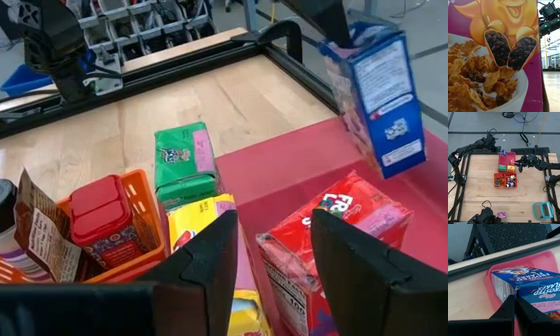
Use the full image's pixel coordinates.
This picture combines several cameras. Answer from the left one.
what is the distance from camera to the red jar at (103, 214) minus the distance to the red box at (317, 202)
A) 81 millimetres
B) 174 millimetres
A
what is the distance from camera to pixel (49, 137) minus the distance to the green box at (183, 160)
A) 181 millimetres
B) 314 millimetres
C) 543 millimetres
B
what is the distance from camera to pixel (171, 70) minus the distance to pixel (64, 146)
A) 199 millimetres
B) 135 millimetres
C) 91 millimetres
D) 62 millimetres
C
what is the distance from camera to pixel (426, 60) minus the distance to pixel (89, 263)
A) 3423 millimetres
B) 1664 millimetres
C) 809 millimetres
B
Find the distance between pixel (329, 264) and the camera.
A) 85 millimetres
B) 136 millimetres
A
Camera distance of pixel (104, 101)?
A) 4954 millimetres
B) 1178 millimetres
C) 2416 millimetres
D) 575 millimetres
D
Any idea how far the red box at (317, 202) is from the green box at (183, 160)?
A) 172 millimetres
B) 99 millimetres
B
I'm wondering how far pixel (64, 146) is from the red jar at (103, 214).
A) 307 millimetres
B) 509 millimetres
A
